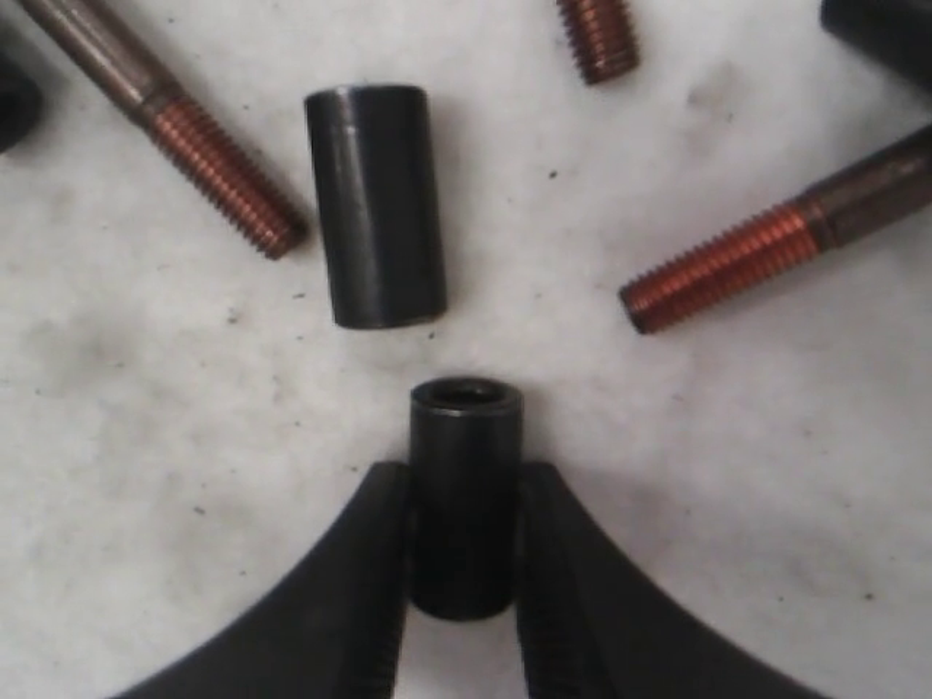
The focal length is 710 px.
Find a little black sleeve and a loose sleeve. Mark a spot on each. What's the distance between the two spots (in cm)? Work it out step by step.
Little black sleeve: pixel (463, 439), depth: about 10.4 cm
Loose sleeve: pixel (376, 204), depth: about 10.0 cm
Difference in the image plane: about 3.6 cm
Depth difference = 10.4 - 10.0 = 0.4 cm
Total distance = sqrt(difference in the image plane^2 + depth difference^2) = sqrt(3.6^2 + 0.4^2) = 3.6 cm
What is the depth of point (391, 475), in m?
0.109
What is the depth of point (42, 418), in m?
0.131
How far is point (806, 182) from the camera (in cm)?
10.6
